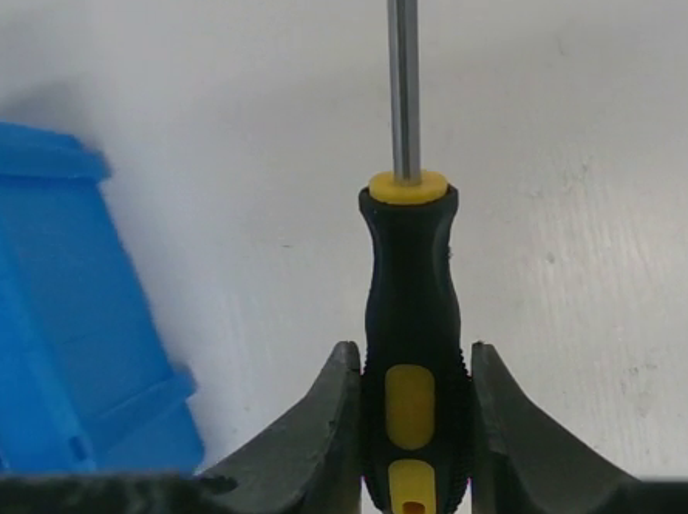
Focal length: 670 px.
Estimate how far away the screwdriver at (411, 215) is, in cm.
12.8
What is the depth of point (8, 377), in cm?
40.9
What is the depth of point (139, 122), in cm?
37.9
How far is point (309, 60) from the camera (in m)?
0.367
